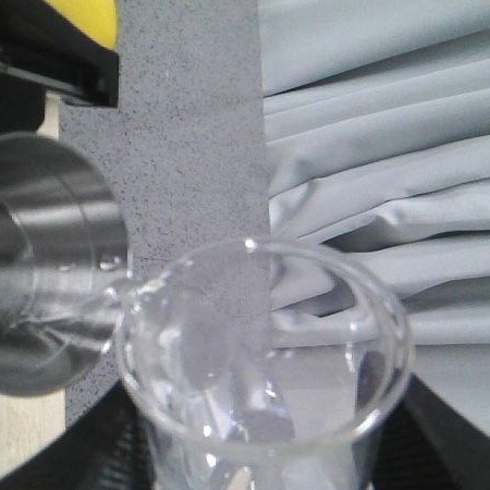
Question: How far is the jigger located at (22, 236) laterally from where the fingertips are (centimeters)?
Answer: Left by 5.4 centimeters

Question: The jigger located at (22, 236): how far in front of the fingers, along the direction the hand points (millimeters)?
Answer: Roughly 12 millimeters

